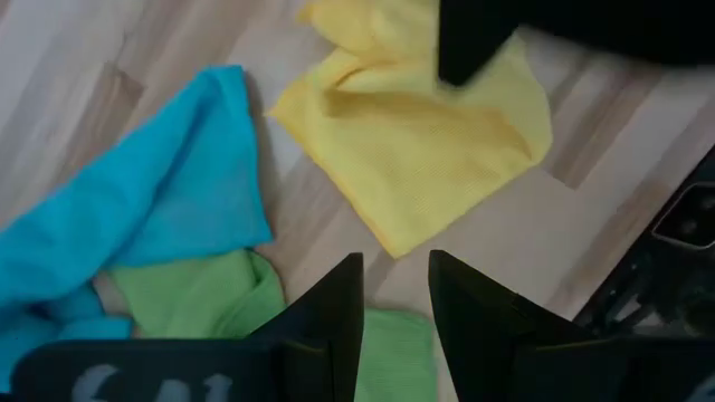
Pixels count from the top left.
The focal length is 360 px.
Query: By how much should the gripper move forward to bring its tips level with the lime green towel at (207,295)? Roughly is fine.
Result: about 13cm
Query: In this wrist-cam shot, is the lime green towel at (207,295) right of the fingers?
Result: no
